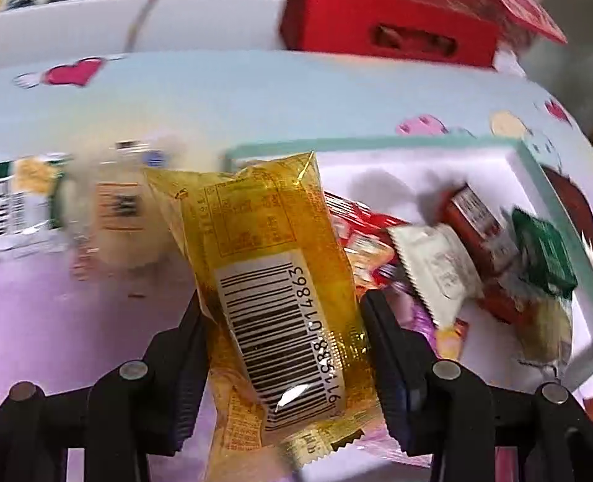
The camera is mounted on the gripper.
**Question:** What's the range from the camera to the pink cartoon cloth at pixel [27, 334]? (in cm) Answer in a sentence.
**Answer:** The distance from the camera to the pink cartoon cloth at pixel [27, 334] is 18 centimetres.

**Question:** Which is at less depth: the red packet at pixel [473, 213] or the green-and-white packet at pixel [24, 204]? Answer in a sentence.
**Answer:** Between the green-and-white packet at pixel [24, 204] and the red packet at pixel [473, 213], the nearer to the camera turns out to be the green-and-white packet.

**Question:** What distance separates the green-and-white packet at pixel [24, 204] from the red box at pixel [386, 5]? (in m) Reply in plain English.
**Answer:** Straight-line distance, the green-and-white packet at pixel [24, 204] to the red box at pixel [386, 5]: 0.44 metres.

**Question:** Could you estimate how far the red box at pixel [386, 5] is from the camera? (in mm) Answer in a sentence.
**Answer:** The estimated depth of the red box at pixel [386, 5] from the camera is 400 millimetres.

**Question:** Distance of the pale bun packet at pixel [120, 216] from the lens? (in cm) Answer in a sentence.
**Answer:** The pale bun packet at pixel [120, 216] has a depth from the camera of 19 centimetres.

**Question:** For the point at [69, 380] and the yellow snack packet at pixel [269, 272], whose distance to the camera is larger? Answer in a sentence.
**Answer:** As for the point at [69, 380] and the yellow snack packet at pixel [269, 272], the farther away is the point at [69, 380].

